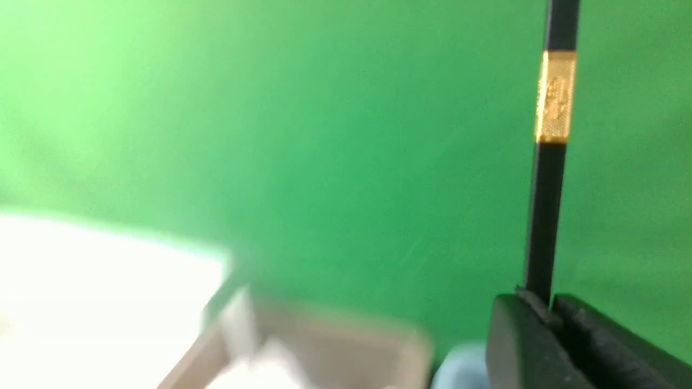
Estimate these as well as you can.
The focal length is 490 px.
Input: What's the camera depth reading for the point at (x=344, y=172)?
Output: 43.7 centimetres
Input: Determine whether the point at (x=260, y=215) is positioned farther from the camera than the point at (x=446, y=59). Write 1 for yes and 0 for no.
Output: 1
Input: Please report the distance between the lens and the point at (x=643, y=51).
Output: 30.8 centimetres
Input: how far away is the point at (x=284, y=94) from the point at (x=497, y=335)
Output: 36.3 centimetres
